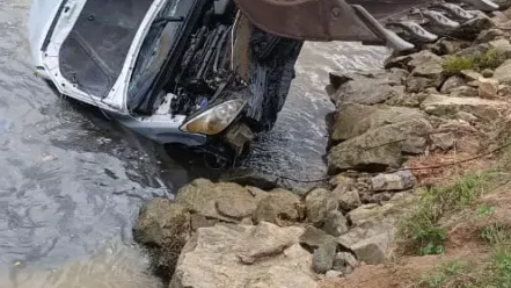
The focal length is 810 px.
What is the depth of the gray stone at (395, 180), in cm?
679.3
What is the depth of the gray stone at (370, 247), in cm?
543.4
